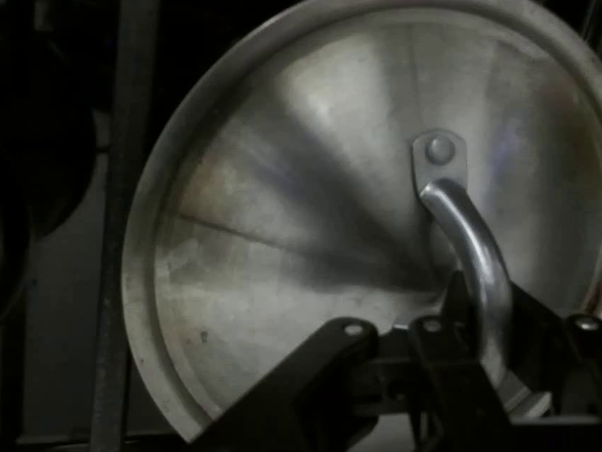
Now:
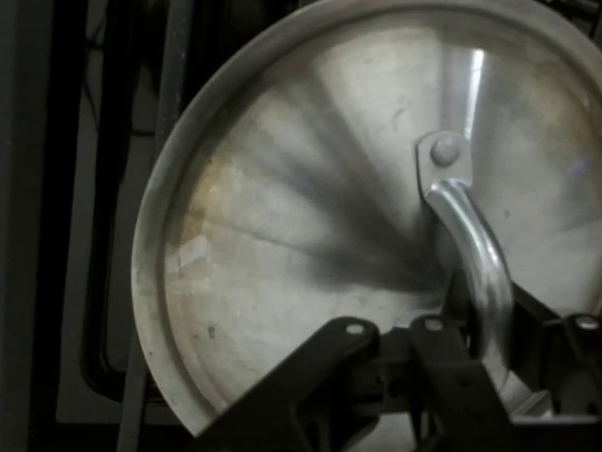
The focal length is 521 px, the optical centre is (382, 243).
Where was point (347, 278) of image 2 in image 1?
moved
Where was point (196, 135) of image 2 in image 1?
moved
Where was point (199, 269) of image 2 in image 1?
moved
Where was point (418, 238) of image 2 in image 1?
moved
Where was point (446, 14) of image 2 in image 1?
moved
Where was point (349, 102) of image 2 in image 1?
moved
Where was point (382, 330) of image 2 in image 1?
moved
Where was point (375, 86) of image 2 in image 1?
moved
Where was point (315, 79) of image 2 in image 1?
moved
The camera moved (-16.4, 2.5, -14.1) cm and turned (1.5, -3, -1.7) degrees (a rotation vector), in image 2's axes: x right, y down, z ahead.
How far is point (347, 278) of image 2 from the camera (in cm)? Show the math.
Match in image 1: it moved, so can't triangulate
Depth by eye ≈ 17.3 cm
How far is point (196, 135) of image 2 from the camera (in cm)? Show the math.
Match in image 1: it moved, so can't triangulate
Depth by eye ≈ 15.6 cm
